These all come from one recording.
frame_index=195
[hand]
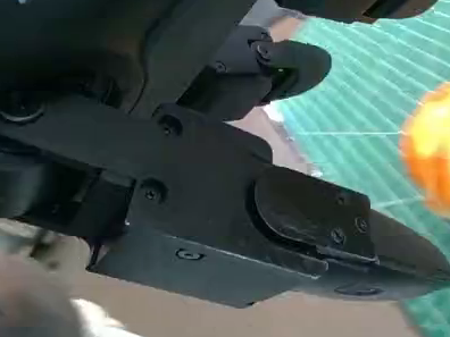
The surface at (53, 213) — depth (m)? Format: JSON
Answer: {"answer_m": 0.075}
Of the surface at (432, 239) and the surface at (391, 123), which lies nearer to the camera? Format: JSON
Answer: {"answer": "surface at (432, 239)"}
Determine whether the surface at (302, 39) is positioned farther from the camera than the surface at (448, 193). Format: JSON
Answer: {"answer": true}
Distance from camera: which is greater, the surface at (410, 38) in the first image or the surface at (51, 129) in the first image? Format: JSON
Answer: {"answer": "surface at (410, 38) in the first image"}
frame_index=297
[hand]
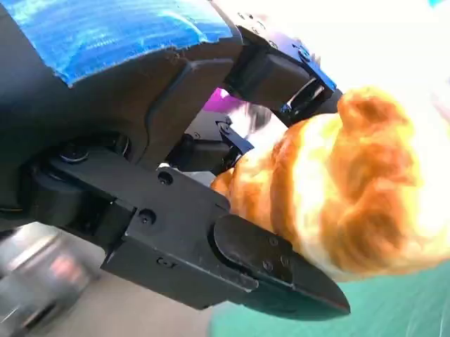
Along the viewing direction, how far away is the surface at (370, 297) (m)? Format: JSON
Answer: {"answer_m": 0.283}
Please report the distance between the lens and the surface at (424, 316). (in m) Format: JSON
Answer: {"answer_m": 0.237}
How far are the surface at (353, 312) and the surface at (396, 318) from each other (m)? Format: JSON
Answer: {"answer_m": 0.040}
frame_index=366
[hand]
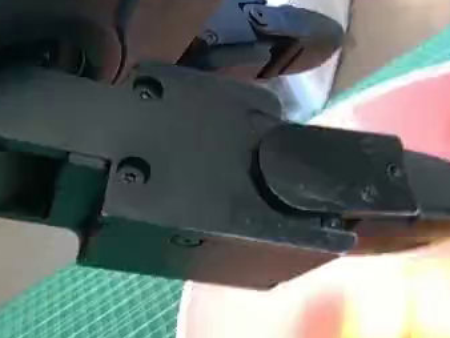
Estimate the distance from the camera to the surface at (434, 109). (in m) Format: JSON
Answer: {"answer_m": 0.239}
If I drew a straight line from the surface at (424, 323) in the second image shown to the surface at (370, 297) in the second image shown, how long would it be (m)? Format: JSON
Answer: {"answer_m": 0.054}
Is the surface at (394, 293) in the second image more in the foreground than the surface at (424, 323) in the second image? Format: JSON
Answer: {"answer": false}
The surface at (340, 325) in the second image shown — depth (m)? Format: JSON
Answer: {"answer_m": 0.271}
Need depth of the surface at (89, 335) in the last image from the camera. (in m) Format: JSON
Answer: {"answer_m": 0.347}
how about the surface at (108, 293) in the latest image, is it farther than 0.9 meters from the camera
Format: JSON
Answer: {"answer": false}
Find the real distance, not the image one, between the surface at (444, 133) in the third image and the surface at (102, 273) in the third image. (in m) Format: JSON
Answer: {"answer_m": 0.260}
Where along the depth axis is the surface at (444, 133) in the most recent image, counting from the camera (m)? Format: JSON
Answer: {"answer_m": 0.241}
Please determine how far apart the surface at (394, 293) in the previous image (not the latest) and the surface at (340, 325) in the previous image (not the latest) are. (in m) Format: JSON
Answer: {"answer_m": 0.063}
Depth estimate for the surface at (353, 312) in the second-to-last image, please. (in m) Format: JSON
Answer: {"answer_m": 0.277}
